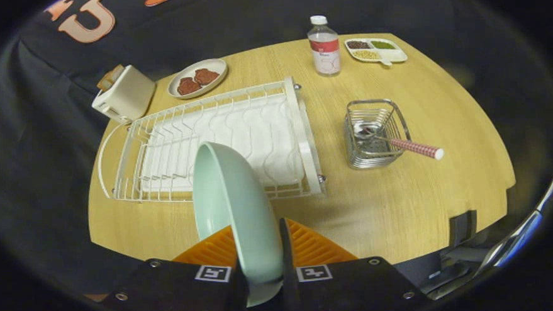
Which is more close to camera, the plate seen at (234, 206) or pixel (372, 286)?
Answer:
pixel (372, 286)
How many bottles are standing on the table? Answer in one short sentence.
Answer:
There is one bottle on the table.
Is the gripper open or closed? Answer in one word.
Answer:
Closed
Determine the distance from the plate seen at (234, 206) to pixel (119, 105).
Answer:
approximately 55.1cm
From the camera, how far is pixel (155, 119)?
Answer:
approximately 47.3cm
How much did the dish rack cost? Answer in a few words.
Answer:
Can't tell from the photo.
